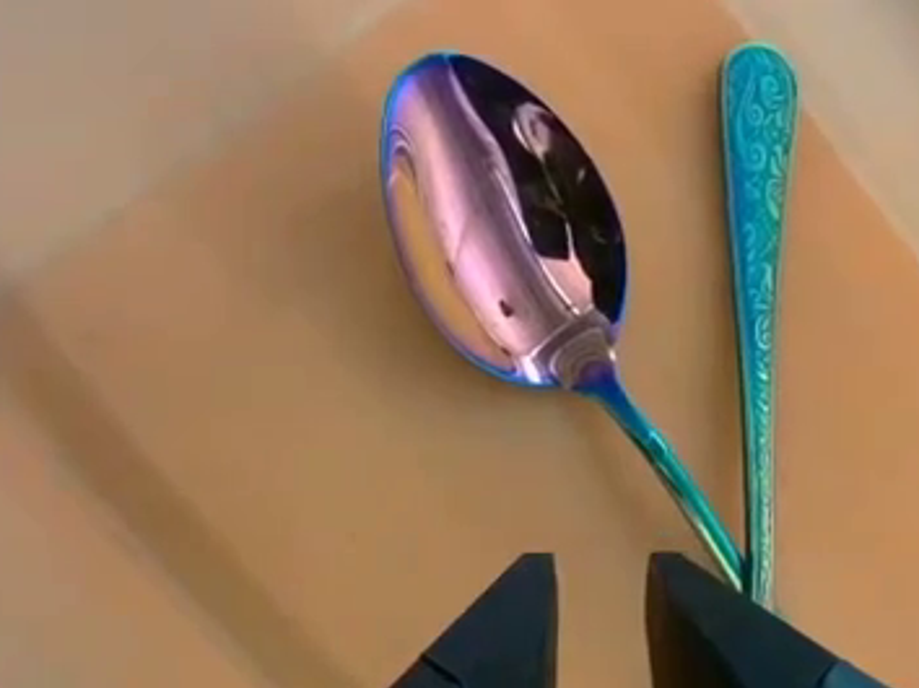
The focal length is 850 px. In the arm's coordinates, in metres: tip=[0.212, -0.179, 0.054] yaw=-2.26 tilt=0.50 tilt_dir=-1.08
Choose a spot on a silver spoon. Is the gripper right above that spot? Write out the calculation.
Silver spoon: at (499, 201)
Where the gripper would land: (527, 578)
Gap right in the image ~ -0.010 m
Gap up in the image ~ 0.067 m
Image right, in the arm's axes = (cos(yaw), sin(yaw)) = (cos(-2.26), sin(-2.26)) = (-0.636, -0.772)
Image up, in the arm's axes = (-sin(yaw), cos(yaw)) = (0.772, -0.636)
Move = gap right * image right + gap up * image up = -0.010 * (-0.636, -0.772) + 0.067 * (0.772, -0.636) = (0.058, -0.035) m
Goal = tip + move = (0.212, -0.179) + (0.058, -0.035) = (0.270, -0.214) m
Distance to move = sqrt(0.058**2 + (-0.035)**2) = 0.068 m
Lined up (within 0.02 m)? 0.068 >= 0.02, so no
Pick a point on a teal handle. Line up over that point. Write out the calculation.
Teal handle: at (759, 79)
Where the gripper would land: (527, 578)
Gap right in the image ~ 0.049 m
Gap up in the image ~ 0.107 m
Image right, in the arm's axes = (cos(yaw), sin(yaw)) = (cos(-2.26), sin(-2.26)) = (-0.636, -0.772)
Image up, in the arm's axes = (-sin(yaw), cos(yaw)) = (0.772, -0.636)
Move = gap right * image right + gap up * image up = 0.049 * (-0.636, -0.772) + 0.107 * (0.772, -0.636) = (0.051, -0.106) m
Goal = tip + move = (0.212, -0.179) + (0.051, -0.106) = (0.263, -0.285) m
Distance to move = sqrt(0.051**2 + (-0.106)**2) = 0.118 m
Lined up to begin with (within 0.02 m)? 0.118 >= 0.02, so no
